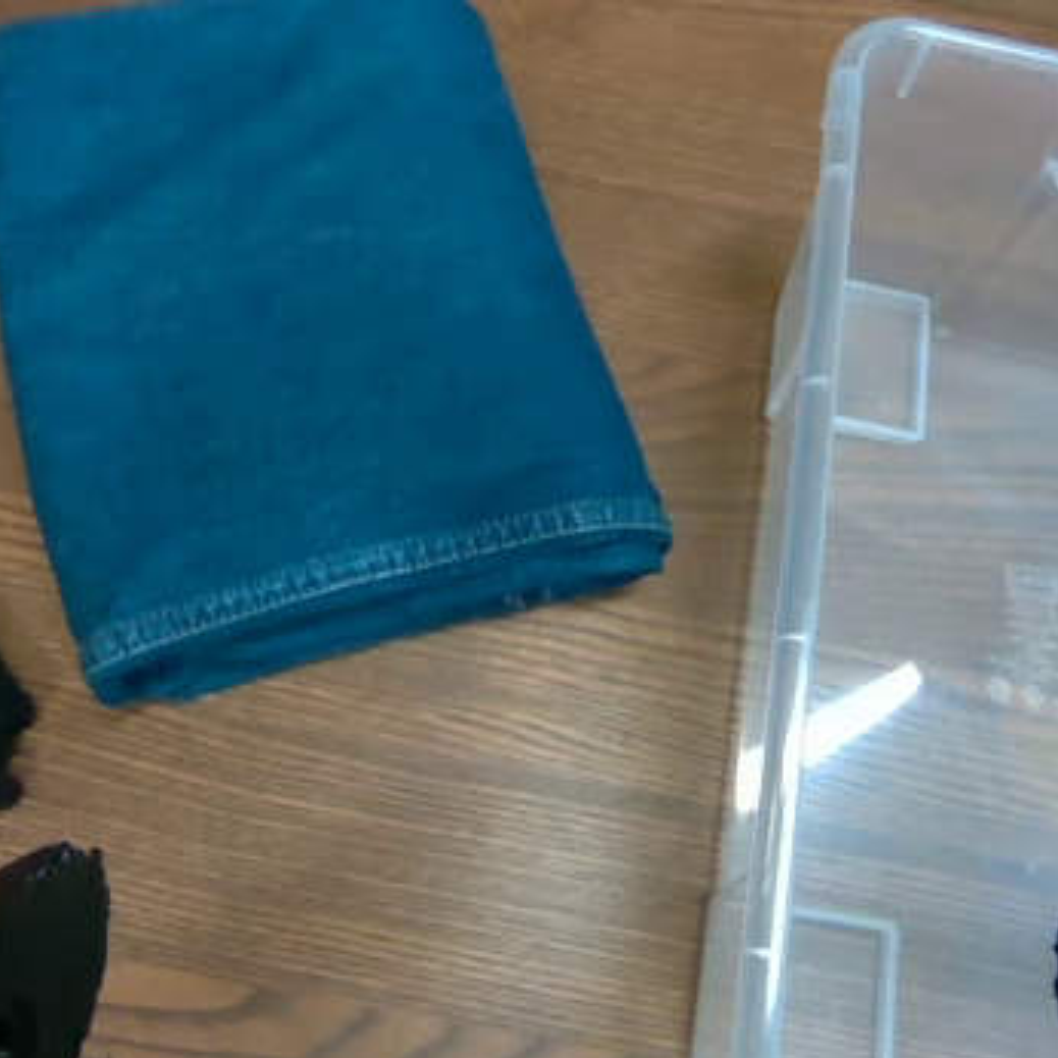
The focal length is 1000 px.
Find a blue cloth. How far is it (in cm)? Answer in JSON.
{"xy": [334, 457], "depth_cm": 35.2}
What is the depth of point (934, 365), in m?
0.46
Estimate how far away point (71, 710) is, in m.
0.37
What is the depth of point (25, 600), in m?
0.38
